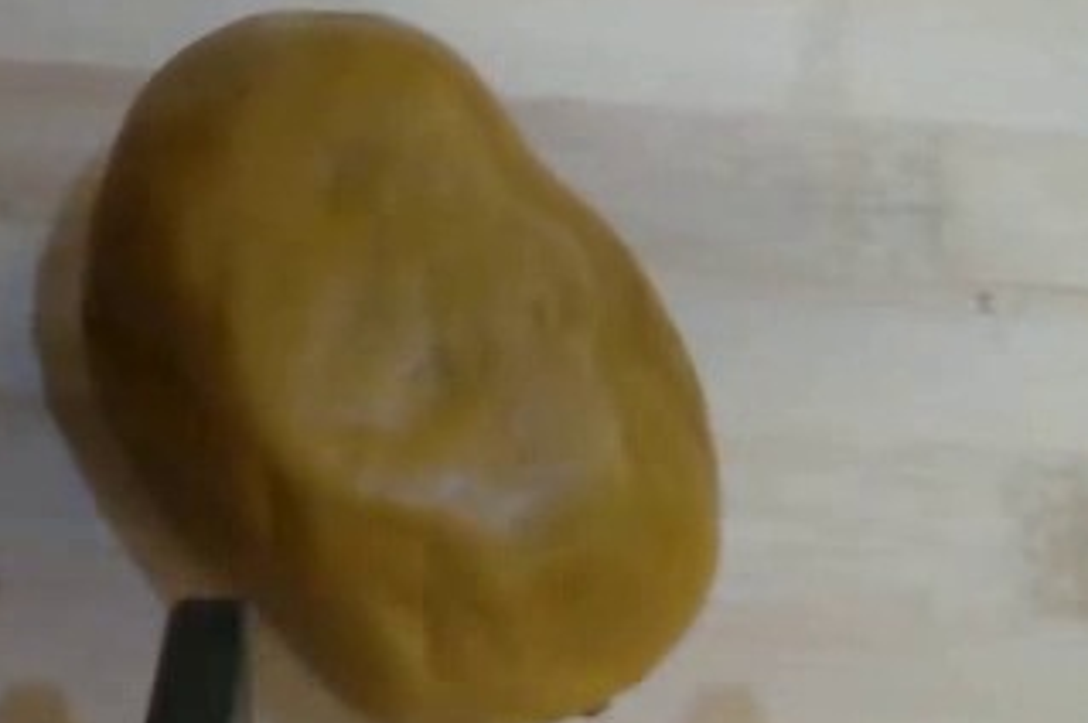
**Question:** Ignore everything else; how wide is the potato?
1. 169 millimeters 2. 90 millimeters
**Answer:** 2

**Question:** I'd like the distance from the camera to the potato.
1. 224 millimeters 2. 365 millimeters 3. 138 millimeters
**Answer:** 1

